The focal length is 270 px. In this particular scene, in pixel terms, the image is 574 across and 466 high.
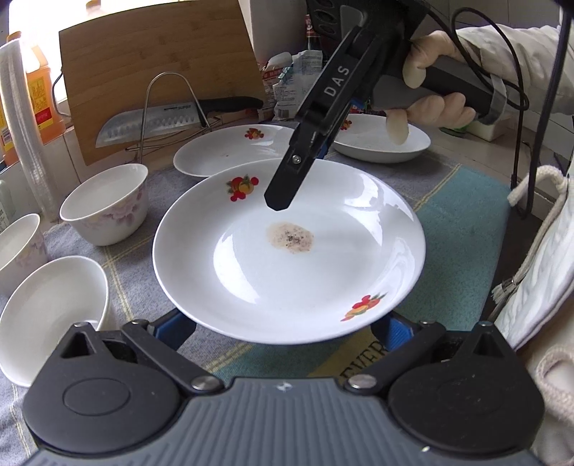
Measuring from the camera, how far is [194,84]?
0.372 m

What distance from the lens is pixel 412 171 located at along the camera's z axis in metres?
0.336

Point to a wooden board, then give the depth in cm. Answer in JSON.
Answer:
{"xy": [154, 72], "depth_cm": 32.4}

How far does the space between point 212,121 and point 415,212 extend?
13.53 inches

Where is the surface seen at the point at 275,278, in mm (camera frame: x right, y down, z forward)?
(-6, 23, 165)

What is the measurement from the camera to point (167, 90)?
1.132ft

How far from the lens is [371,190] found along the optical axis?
19.8cm

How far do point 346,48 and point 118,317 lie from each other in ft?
0.798

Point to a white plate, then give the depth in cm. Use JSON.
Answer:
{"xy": [287, 258], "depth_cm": 17.7}

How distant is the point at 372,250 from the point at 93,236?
24.7 cm

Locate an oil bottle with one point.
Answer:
[40, 90]

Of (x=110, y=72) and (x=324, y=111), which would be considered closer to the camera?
(x=324, y=111)

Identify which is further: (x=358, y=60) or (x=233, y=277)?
(x=233, y=277)

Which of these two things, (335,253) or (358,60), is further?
(335,253)

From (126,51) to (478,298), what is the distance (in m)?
0.537

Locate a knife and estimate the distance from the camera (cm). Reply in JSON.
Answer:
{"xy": [151, 122], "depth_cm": 34.0}

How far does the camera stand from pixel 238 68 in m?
0.413

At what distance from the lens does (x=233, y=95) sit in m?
0.421

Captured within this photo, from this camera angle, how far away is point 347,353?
0.149m

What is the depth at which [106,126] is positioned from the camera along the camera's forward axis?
11.71 inches

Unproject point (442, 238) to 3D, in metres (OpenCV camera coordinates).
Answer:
(0.152, -0.003, 0.228)
